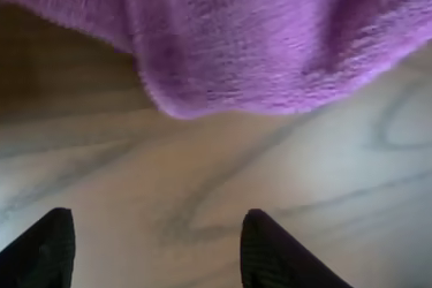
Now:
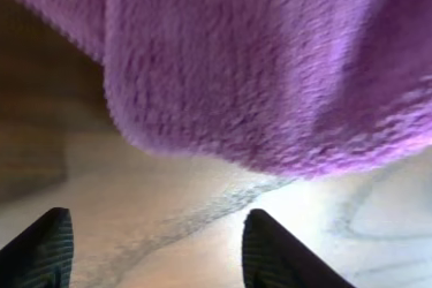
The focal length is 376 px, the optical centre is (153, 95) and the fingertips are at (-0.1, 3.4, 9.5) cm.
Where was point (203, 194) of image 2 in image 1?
[244, 137]
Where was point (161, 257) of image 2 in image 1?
[222, 191]
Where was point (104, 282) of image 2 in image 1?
[181, 218]
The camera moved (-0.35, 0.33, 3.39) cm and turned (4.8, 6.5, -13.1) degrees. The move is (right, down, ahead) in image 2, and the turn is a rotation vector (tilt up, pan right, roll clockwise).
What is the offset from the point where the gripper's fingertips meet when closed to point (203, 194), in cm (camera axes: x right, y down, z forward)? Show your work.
Same point in image 1: (244, 137)
Lens distortion: small
Corrected for the turn = (244, 137) rotated by (-4.8, -6.5, 13.1) degrees = (186, 183)
Shift in x = 186 - 203 = -17 px
Pixels from centre = 186 - 153 = 33 px
Depth = (focal length · move right - pixels from centre · move ahead) / shift = (376 · (-0.35) - 33 · 3.39) / (-17) = (-131.6 - 111.87) / (-17) = -243.47 / (-17) = 14.3 cm
Right of the camera = (x - centre x) · depth / focal length = (203 - 153) · 14.3 / 376 = 1.9 cm
Down from the camera = (y - centre y) · depth / focal length = (194 - 95) · 14.3 / 376 = 3.8 cm
Offset = (right, down, depth) - fingertips = (1.9, 3.8, 14.3) - (-0.1, 3.4, 9.5) = (2.0, 0.4, 4.8) cm
Is that point where the fingertips would close? no
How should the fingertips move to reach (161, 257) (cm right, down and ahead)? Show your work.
Same point in image 1: (222, 191)
Lens distortion: small
Corrected for the turn = (222, 191) rotated by (-4.8, -6.5, 13.1) degrees = (153, 232)
Shift in y = 232 - 257 = -25 px
Pixels from centre = 232 - 95 = 137 px
Depth = (focal length · move down - pixels from centre · move ahead) / shift = (376 · 0.33 - 137 · 3.39) / (-25) = (124.08 - 464.43) / (-25) = -340.35 / (-25) = 13.6 cm
Right of the camera = (x - centre x) · depth / focal length = (161 - 153) · 13.6 / 376 = 0.3 cm
Down from the camera = (y - centre y) · depth / focal length = (257 - 95) · 13.6 / 376 = 5.9 cm
Offset = (right, down, depth) - fingertips = (0.3, 5.9, 13.6) - (-0.1, 3.4, 9.5) = (0.4, 2.5, 4.1) cm
Is that point where the fingertips would close? no
